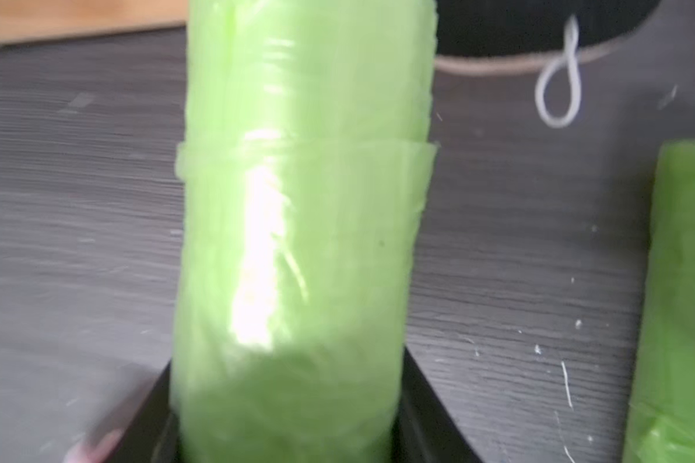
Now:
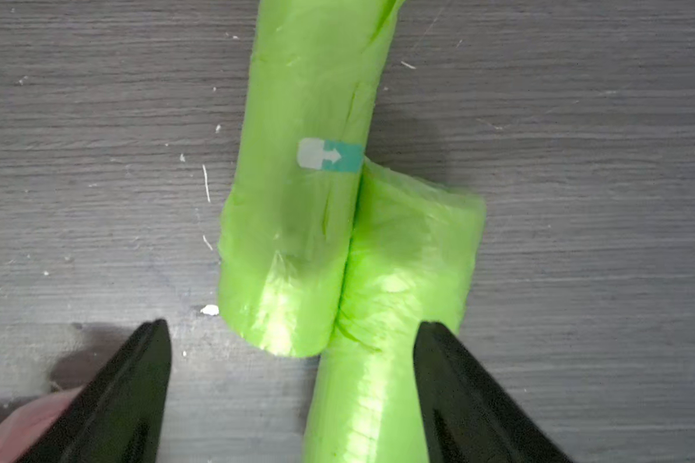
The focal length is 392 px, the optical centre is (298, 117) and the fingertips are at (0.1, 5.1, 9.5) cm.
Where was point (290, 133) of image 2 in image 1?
out of view
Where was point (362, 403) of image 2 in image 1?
out of view
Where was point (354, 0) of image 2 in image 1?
out of view
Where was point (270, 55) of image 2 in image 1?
out of view
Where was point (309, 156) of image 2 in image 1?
out of view
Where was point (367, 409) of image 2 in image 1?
out of view
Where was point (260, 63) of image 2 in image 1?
[694, 283]
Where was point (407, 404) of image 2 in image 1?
out of view
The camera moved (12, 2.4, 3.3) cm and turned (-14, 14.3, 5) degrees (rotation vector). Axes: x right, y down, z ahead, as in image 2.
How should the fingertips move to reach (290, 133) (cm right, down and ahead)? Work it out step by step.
Match in image 1: out of view, so can't triangulate
Depth by eye ≈ 13.7 cm
Right of the camera = (x - centre x) × depth / focal length = (290 - 298) × 13.7 / 392 = -0.3 cm
Down from the camera = (y - centre y) × depth / focal length = (133 - 117) × 13.7 / 392 = 0.6 cm
Offset = (right, down, depth) - fingertips = (-0.3, 0.6, 13.7) - (0.1, 5.1, 9.5) = (-0.4, -4.5, 4.2) cm
Is that point where the fingertips would close? no
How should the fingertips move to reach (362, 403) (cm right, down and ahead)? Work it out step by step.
Match in image 1: out of view, so can't triangulate
Depth by eye ≈ 14.4 cm
Right of the camera ≈ 2.4 cm
Down from the camera ≈ 9.8 cm
Offset = (right, down, depth) - fingertips = (2.4, 9.8, 14.4) - (0.1, 5.1, 9.5) = (2.3, 4.7, 4.9) cm
Is that point where the fingertips would close? no
